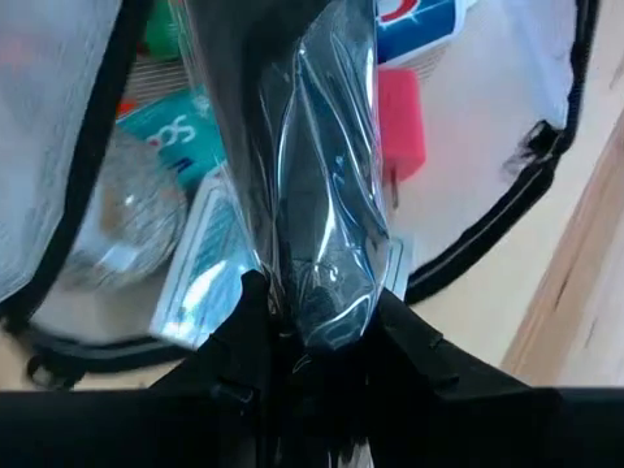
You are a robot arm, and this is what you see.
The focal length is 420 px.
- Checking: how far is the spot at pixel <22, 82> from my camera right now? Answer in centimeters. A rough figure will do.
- 19 cm
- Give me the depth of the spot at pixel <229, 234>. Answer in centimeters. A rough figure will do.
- 18 cm
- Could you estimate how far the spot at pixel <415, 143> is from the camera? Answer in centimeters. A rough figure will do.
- 19 cm
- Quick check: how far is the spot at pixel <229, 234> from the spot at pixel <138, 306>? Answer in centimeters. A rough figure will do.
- 5 cm
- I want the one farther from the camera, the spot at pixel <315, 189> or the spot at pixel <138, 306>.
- the spot at pixel <138, 306>
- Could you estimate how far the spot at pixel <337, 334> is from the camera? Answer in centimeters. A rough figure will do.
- 8 cm
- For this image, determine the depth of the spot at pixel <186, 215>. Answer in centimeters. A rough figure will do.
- 18 cm
